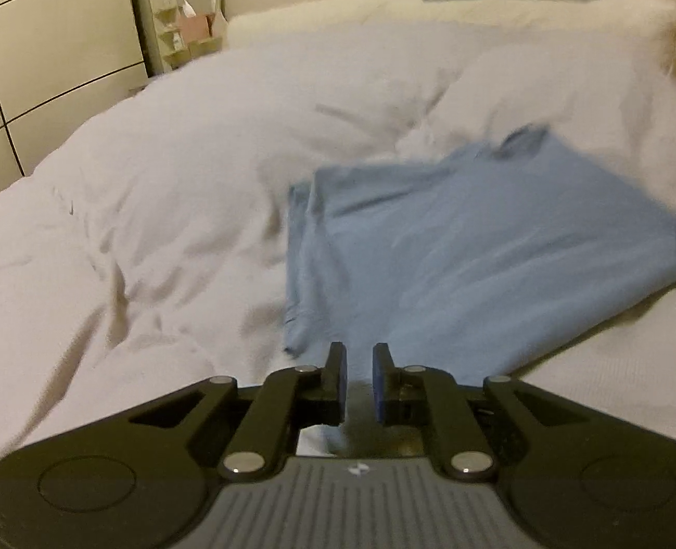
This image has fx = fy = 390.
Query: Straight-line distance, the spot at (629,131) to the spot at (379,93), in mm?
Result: 319 mm
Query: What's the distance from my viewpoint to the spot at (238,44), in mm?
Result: 1151 mm
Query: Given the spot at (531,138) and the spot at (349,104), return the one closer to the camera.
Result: the spot at (531,138)
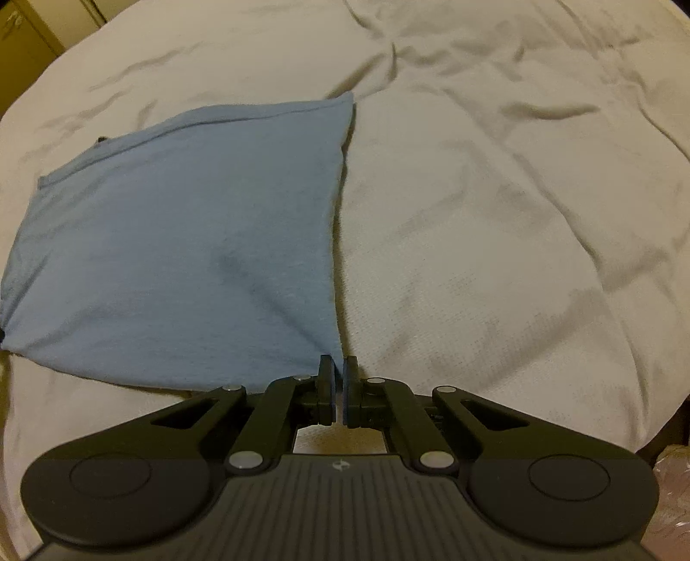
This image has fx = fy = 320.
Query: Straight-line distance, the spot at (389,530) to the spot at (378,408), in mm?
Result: 54 mm
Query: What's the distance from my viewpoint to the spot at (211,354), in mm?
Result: 173 mm
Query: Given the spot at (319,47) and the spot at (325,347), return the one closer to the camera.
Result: the spot at (325,347)
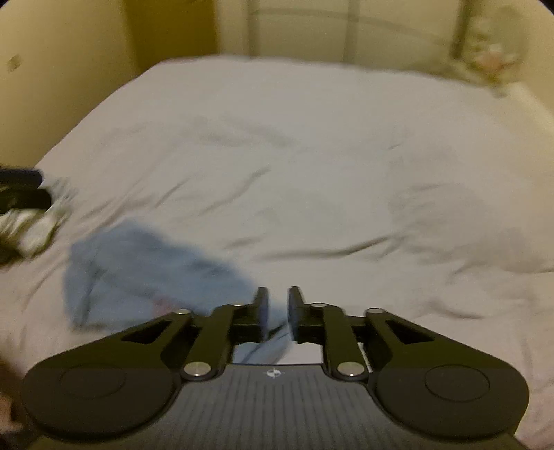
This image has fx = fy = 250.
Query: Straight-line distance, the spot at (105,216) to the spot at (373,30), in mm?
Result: 2048 mm
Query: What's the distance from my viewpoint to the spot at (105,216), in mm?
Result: 400 mm
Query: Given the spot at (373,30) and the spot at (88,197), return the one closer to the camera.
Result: the spot at (88,197)
